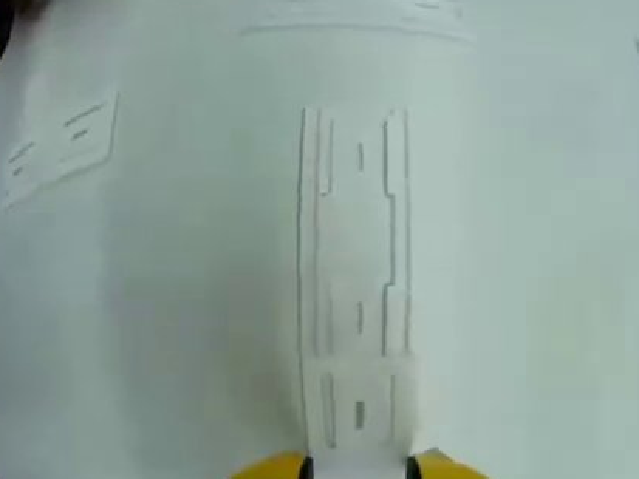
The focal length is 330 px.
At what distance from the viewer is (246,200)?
0.398 feet

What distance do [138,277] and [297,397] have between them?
3.23 inches

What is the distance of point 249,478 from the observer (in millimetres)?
81

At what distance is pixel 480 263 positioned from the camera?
0.380 feet

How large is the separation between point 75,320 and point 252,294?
0.309 feet

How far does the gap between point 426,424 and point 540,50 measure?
7.76 inches

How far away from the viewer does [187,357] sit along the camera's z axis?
0.384 ft

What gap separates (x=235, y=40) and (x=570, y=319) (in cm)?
19.8

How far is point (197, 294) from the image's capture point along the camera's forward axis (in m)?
0.119

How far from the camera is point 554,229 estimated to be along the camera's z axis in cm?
11.6

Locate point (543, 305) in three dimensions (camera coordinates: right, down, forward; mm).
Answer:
(95, 24, 113)

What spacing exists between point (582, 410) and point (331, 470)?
0.130 metres

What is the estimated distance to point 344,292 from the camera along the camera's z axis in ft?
0.382

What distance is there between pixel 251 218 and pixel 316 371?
0.062 m

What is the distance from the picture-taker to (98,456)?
0.374 feet

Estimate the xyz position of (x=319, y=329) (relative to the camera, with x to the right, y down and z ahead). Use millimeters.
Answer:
(0, 33, 116)

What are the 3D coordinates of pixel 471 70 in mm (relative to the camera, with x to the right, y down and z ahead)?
(65, -81, 123)

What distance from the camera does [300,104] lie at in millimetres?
124
